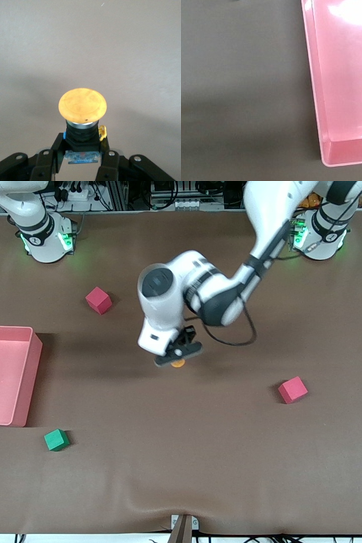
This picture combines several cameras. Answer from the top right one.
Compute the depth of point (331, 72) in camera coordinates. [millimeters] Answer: Approx. 632 millimeters.
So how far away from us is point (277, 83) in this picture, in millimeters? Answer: Approx. 659 millimeters.
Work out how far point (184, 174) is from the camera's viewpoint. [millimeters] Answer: Approx. 735 millimeters.
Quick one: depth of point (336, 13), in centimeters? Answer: Approx. 60.8 centimeters.
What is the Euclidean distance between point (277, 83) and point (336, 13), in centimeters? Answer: Approx. 18.0 centimeters.
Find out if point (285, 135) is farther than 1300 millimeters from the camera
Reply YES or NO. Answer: NO.
